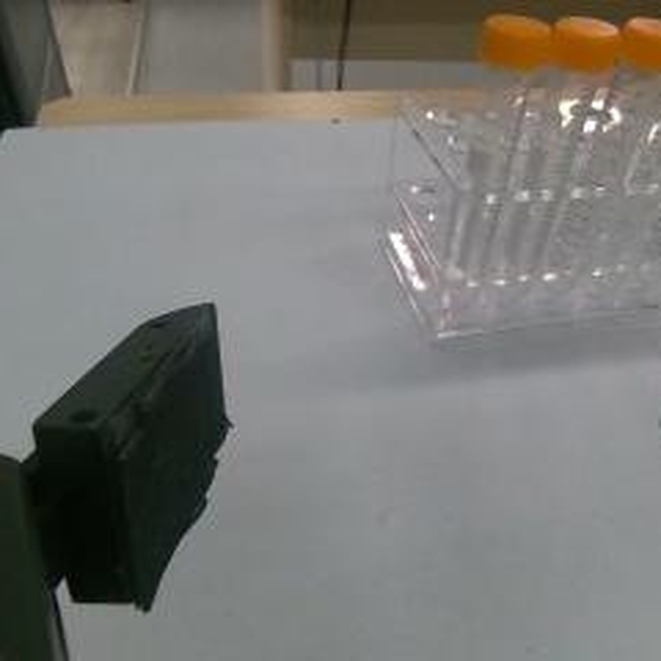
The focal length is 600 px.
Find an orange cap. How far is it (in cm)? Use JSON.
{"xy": [513, 37], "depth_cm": 17.7}
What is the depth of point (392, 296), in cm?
27.2
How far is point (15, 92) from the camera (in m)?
1.212
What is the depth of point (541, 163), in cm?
21.0
